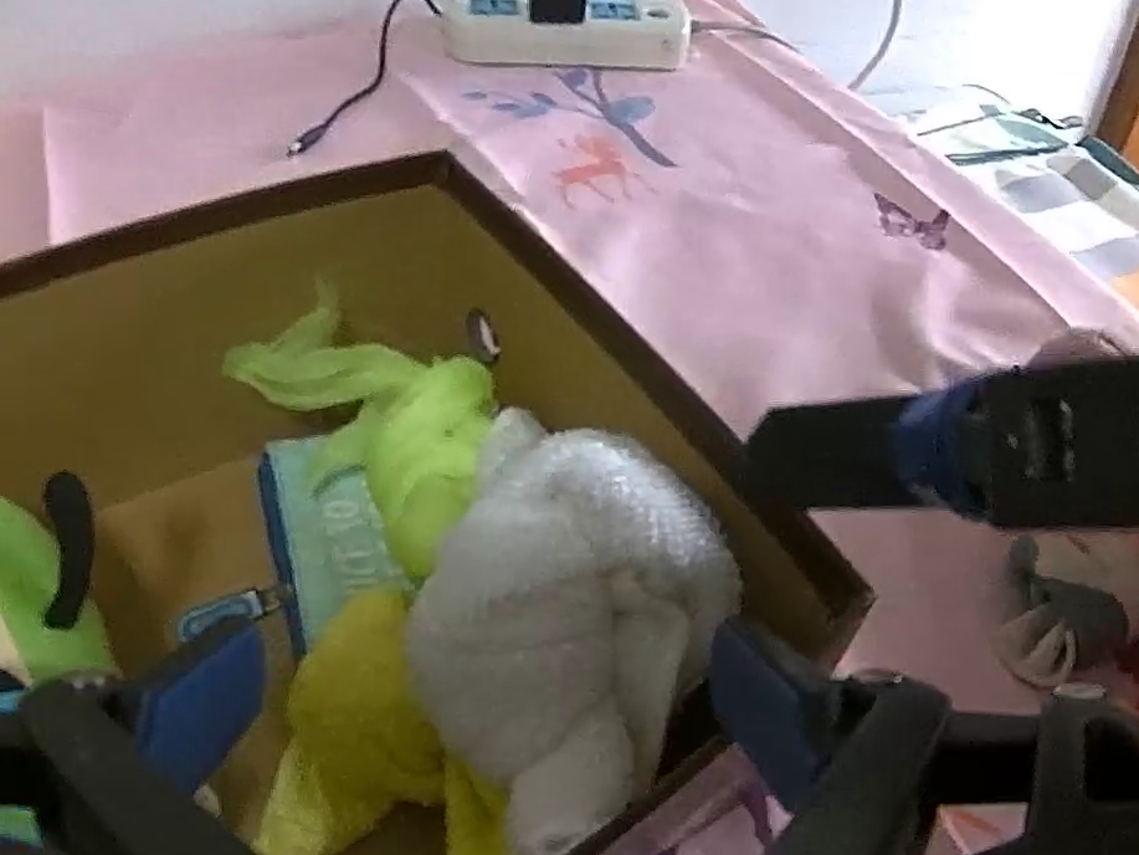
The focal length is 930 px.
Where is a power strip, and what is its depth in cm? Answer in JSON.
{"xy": [635, 25], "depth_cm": 57.8}
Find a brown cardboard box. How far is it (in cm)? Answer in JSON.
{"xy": [76, 357], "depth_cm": 26.6}
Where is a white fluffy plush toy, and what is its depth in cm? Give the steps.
Pixel: (567, 614)
Opposite edges: (485, 775), (648, 454)
Size in the image = √((648 - 485)² + (775 - 454)²) = 360 px
True size ≈ 8.0 cm
Depth = focal length × true size / size in the image = 930 × 8.0 / 360 = 20.7 cm
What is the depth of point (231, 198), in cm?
26.6
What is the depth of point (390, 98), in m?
0.542
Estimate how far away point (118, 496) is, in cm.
30.8
